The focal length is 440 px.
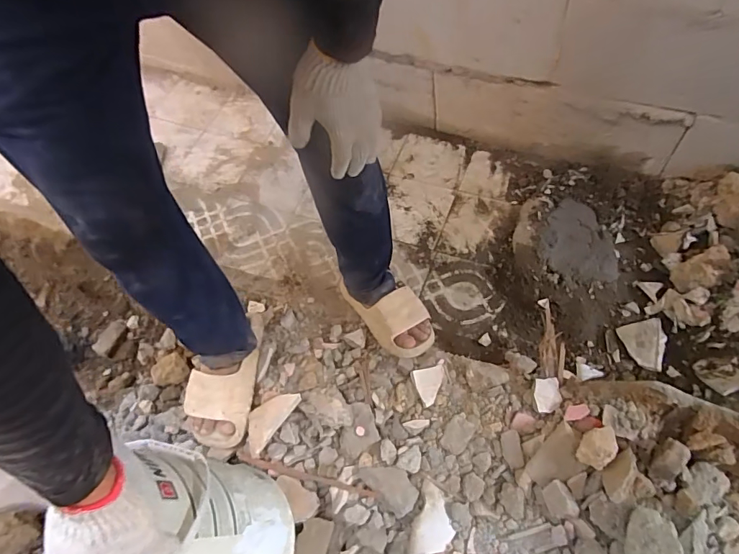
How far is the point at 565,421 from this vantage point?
2.245 feet

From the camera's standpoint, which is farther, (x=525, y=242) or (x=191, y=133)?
(x=191, y=133)

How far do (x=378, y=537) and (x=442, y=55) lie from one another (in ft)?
3.26

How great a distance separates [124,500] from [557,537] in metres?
0.62

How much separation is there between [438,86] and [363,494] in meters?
0.93

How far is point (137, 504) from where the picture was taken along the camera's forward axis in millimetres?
442

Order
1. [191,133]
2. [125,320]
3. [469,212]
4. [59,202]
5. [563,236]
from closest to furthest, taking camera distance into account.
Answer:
[59,202], [563,236], [469,212], [125,320], [191,133]

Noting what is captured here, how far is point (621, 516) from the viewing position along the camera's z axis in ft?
2.02

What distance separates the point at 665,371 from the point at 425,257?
564 mm

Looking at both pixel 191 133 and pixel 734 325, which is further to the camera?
pixel 191 133

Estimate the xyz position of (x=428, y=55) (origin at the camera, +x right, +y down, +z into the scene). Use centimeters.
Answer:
(14.0, -49.5, 103.1)

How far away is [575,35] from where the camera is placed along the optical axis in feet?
2.83

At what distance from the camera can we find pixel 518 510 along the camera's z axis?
2.281 feet

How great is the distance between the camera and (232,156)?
131.0cm

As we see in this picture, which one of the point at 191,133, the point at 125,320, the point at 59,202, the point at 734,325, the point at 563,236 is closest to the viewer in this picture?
the point at 59,202

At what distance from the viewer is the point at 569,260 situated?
95.7 cm

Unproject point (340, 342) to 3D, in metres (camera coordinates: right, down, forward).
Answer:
(-0.056, 0.142, 0.953)

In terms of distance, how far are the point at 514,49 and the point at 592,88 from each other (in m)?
0.19

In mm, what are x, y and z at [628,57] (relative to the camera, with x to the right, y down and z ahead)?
(515, -432, 853)

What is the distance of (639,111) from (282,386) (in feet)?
3.09

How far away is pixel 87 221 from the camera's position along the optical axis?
0.56 meters

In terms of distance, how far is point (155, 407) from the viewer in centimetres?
102.1

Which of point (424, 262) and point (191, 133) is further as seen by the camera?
point (191, 133)
